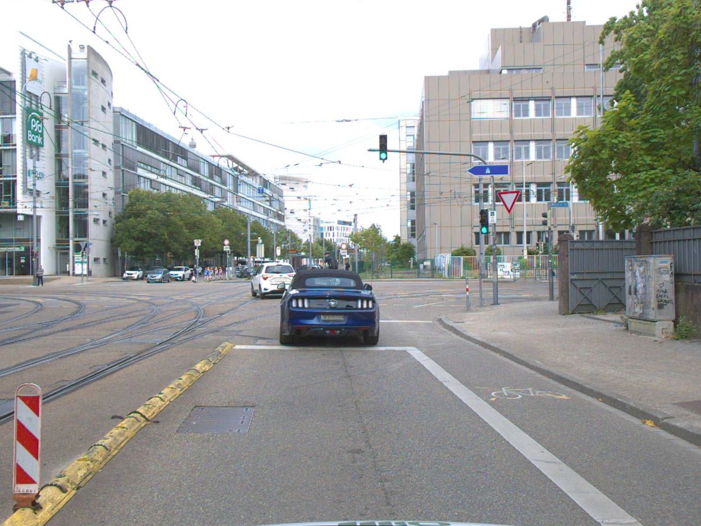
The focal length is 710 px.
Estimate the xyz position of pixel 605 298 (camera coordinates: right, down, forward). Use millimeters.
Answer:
(6537, 858, 18081)

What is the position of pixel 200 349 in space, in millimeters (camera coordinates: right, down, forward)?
(-2660, 1466, 12594)

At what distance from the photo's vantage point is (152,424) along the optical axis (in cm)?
677

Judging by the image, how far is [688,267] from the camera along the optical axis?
40.4 feet

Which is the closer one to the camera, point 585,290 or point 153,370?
point 153,370

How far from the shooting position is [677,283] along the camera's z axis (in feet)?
40.5

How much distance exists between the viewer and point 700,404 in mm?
7138

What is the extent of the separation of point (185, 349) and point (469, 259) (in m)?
57.5

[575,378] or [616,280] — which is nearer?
[575,378]

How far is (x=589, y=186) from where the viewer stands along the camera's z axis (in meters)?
21.6

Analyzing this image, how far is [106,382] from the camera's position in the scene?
919 centimetres

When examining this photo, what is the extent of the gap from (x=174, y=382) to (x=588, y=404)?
5.06 metres

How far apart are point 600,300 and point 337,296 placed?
8.58m

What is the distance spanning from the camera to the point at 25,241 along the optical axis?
78000 mm

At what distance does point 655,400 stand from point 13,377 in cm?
823

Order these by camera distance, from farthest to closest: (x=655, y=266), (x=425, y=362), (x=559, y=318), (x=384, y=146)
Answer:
(x=384, y=146) > (x=559, y=318) > (x=655, y=266) > (x=425, y=362)

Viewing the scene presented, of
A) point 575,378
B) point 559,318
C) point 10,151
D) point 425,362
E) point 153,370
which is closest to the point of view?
point 575,378

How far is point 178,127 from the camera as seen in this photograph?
813 inches

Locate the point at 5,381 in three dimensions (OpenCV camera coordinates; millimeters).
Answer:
(-4530, 1480, 9349)

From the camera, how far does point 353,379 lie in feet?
31.4

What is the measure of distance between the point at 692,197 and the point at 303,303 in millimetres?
7151

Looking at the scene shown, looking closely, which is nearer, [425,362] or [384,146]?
[425,362]

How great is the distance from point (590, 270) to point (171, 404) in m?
13.0
